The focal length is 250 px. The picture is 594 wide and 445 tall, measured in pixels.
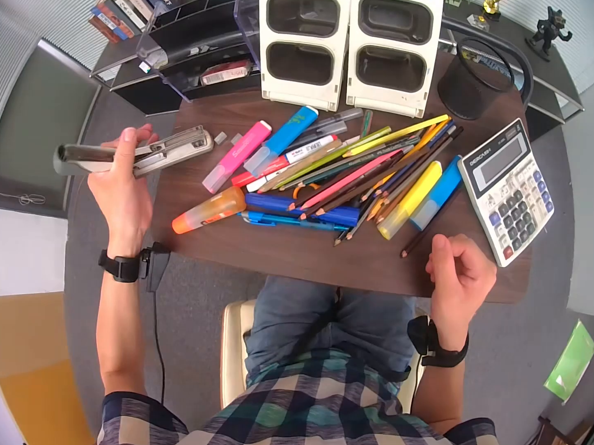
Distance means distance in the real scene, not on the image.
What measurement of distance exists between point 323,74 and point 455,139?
0.635ft

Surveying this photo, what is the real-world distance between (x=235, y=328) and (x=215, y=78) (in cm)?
56.5

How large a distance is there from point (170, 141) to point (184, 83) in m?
0.119

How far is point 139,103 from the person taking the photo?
1085mm

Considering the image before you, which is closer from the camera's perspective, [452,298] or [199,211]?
[452,298]

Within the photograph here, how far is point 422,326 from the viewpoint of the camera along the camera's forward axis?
28.0 centimetres

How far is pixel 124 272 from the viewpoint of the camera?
0.257 metres

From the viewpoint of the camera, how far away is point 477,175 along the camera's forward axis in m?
0.253

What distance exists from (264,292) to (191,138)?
0.356 m

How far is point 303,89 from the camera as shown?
29.0 cm

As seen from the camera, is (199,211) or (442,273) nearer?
(442,273)

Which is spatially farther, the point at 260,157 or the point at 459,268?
the point at 260,157

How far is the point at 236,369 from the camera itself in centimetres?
57.5

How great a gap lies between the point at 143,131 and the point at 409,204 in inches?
13.79

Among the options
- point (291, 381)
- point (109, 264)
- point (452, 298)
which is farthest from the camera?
point (291, 381)

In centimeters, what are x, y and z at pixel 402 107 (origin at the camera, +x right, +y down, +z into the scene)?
(13.6, -14.8, 27.9)

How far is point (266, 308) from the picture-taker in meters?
0.504

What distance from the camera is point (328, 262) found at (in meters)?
0.301

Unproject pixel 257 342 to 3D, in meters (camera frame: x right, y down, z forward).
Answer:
(-0.083, 0.255, 0.486)

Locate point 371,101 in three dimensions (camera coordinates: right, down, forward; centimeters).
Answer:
(9.7, -15.4, 28.7)

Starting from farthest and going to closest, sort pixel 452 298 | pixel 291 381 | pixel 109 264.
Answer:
pixel 291 381 → pixel 109 264 → pixel 452 298

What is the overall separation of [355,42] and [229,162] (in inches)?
8.66

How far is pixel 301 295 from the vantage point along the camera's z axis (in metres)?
0.496
